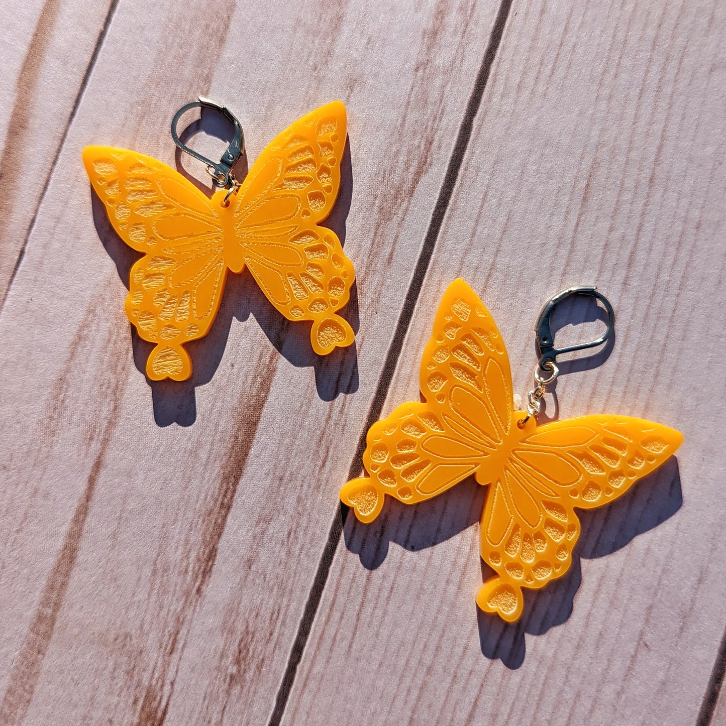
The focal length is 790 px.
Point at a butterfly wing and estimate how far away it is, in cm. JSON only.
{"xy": [296, 227], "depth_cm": 14.0}
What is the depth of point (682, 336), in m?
0.141
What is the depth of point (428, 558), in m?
0.139
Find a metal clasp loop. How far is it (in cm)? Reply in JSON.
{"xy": [227, 157], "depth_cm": 14.1}
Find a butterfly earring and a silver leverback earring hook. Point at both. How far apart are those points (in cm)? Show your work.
Butterfly earring: at (503, 448), depth: about 13.6 cm
Silver leverback earring hook: at (552, 351), depth: about 13.9 cm
Difference across the image: about 1.9 cm
Depth difference = 13.9 - 13.6 = 0.3 cm
Distance = sqrt(difference across the image^2 + depth difference^2) = sqrt(1.9^2 + 0.3^2) = 1.9 cm
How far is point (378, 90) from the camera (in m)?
0.143
